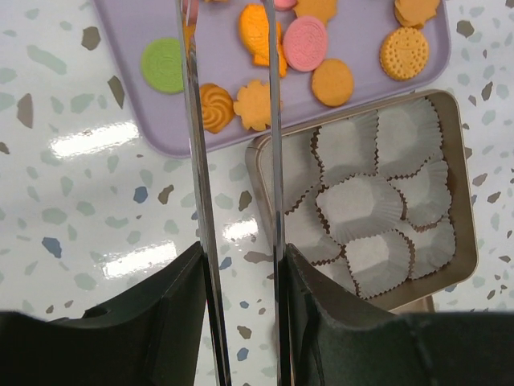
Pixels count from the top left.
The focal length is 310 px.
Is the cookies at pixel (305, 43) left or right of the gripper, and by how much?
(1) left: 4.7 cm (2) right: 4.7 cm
2

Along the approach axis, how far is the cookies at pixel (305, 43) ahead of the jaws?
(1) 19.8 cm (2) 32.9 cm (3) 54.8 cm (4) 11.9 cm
1

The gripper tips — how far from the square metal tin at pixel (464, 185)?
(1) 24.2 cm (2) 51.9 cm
1

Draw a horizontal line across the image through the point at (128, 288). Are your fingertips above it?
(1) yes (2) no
1

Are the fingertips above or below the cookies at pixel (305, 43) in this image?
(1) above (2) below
2

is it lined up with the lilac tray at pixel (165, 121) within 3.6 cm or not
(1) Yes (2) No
2

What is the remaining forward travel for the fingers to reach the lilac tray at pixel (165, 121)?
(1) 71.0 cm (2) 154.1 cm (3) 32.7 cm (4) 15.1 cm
4

